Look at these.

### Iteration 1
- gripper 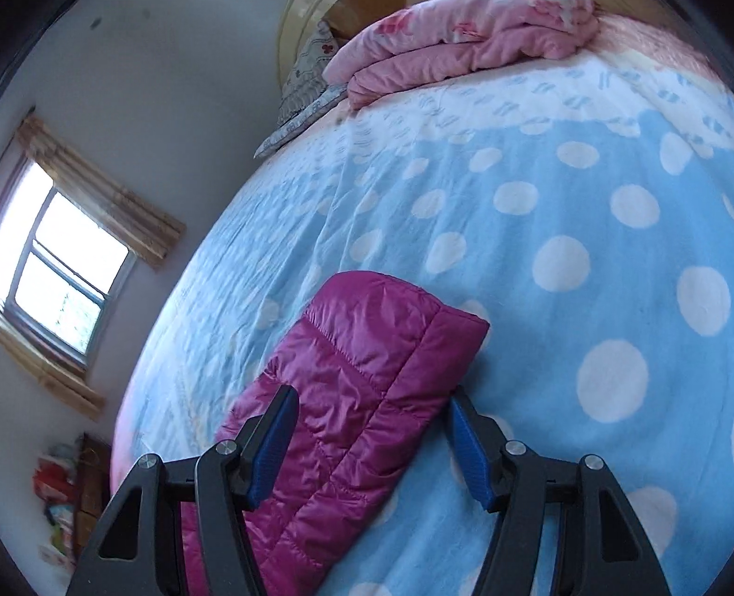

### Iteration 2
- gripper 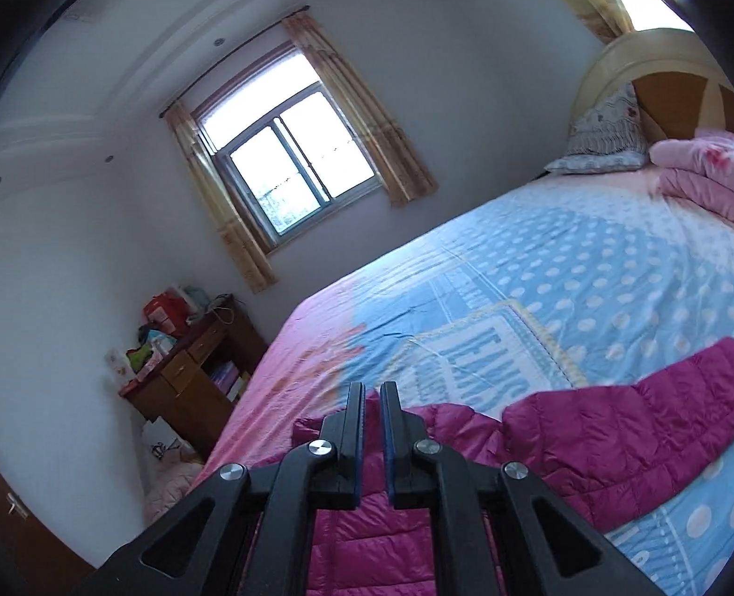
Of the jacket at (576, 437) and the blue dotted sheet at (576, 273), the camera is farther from the blue dotted sheet.
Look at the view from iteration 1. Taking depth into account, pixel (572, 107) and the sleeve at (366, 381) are 11.0 inches apart.
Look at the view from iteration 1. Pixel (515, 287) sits 5.3 inches from the camera.
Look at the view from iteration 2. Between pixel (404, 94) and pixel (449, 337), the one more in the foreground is pixel (449, 337).
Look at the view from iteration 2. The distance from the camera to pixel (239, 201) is 82.0 inches.
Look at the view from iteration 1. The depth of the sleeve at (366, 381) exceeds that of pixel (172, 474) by 2.0 inches.
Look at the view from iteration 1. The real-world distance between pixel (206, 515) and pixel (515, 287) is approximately 6.2 inches.
